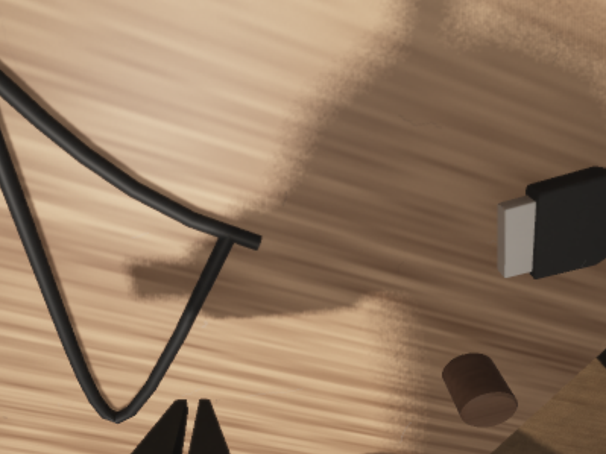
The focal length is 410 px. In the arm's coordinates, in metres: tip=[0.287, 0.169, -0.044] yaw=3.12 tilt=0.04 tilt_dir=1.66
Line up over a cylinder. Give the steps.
Cylinder: pixel (479, 390)
Where the gripper would land: (206, 326)
Offset right in the picture: about 0.106 m
Offset up in the picture: about -0.019 m
Picture right, in the arm's axes = (cos(yaw), sin(yaw)) = (cos(3.12), sin(3.12)) = (-1.000, 0.022)
Picture up, in the arm's axes = (-sin(yaw), cos(yaw)) = (-0.022, -1.000)
Move = offset right * picture right + offset up * picture up = 0.106 * (-1.000, 0.022) + (-0.019) * (-0.022, -1.000) = (-0.106, 0.021) m
Goal = tip + move = (0.287, 0.169) + (-0.106, 0.021) = (0.181, 0.190) m
Distance to move = sqrt((-0.106)^2 + 0.021^2) = 0.108 m
Lined up before the move (within 0.02 m)? 0.108 >= 0.02, so no
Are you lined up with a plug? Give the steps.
Plug: pixel (562, 223)
Where the gripper would land: (206, 326)
Offset right in the picture: about 0.119 m
Offset up in the picture: about 0.049 m
Picture right, in the arm's axes = (cos(yaw), sin(yaw)) = (cos(3.12), sin(3.12)) = (-1.000, 0.022)
Picture up, in the arm's axes = (-sin(yaw), cos(yaw)) = (-0.022, -1.000)
Move = offset right * picture right + offset up * picture up = 0.119 * (-1.000, 0.022) + 0.049 * (-0.022, -1.000) = (-0.120, -0.046) m
Goal = tip + move = (0.287, 0.169) + (-0.120, -0.046) = (0.167, 0.123) m
Distance to move = sqrt((-0.120)^2 + (-0.046)^2) = 0.129 m
Lined up (within 0.02 m)? 0.129 >= 0.02, so no
